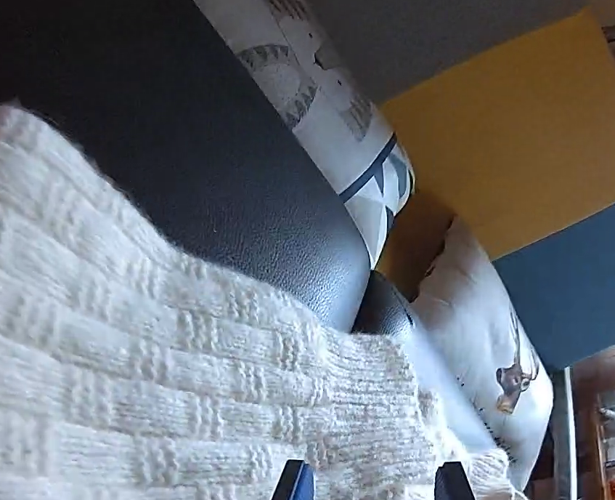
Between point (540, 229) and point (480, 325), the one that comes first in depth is point (480, 325).
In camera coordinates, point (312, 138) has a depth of 54.0 cm.
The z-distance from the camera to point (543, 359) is 95.6 cm.
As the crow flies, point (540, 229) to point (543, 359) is 35.2 cm.
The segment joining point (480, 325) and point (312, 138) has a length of 42.7 cm.
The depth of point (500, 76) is 72.4 cm.
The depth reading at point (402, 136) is 80.5 cm.
